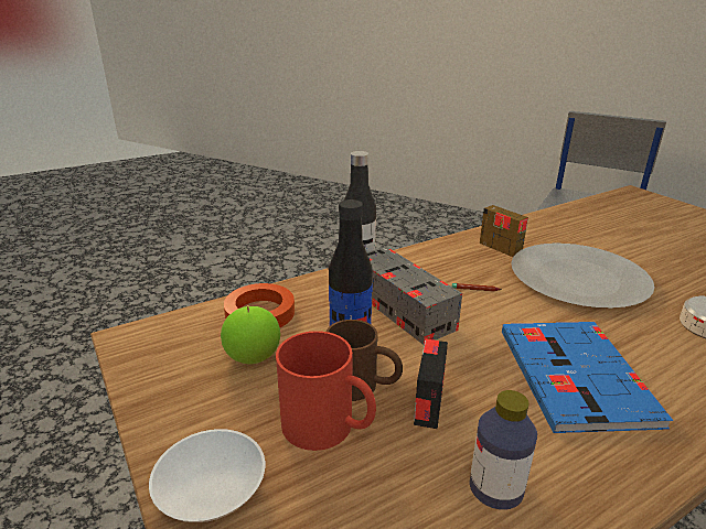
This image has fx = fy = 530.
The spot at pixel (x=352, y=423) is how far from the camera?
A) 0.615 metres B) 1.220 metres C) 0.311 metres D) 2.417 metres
A
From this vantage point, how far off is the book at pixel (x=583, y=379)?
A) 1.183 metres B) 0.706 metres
B
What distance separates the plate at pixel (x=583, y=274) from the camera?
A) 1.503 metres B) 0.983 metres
B
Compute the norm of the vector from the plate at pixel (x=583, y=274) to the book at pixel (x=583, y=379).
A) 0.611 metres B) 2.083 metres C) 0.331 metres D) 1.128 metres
C
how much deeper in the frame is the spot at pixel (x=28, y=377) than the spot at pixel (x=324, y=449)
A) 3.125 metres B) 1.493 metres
B
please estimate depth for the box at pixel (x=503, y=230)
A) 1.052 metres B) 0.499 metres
A
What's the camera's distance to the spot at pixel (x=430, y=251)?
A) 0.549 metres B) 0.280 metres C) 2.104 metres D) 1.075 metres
D
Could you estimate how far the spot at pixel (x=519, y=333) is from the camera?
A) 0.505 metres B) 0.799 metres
B
